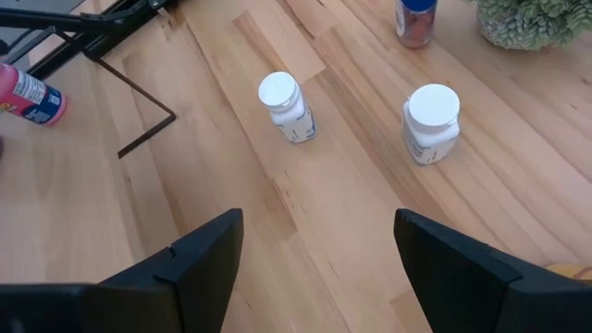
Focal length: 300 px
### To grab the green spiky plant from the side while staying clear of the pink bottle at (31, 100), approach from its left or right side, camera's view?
right

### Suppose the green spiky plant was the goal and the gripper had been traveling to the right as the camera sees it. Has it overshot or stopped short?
stopped short

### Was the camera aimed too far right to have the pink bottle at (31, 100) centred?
yes

